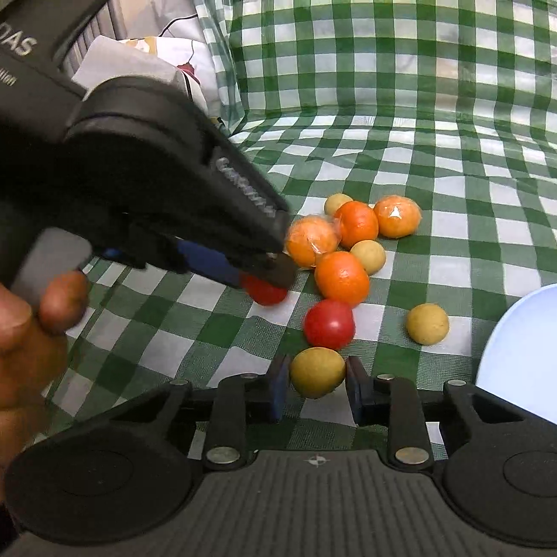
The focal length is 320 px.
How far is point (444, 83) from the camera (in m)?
0.378
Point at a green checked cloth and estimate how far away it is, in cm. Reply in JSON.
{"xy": [514, 118], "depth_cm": 37.6}
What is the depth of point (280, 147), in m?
0.381
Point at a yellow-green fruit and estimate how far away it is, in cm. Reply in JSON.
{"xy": [317, 370], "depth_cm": 12.9}
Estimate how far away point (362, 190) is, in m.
0.305
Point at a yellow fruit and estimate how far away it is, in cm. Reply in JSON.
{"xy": [369, 252], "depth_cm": 23.2}
